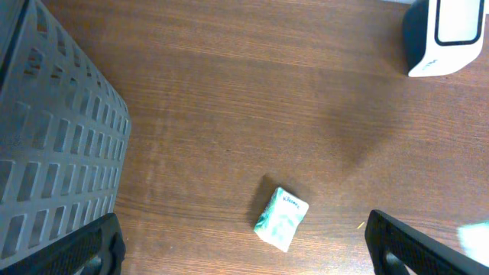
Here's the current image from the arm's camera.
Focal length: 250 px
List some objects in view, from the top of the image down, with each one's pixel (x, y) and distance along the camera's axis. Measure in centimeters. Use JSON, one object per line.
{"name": "white and black device", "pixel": [441, 37], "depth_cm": 37.3}
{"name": "gray plastic basket", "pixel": [65, 131], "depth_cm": 21.6}

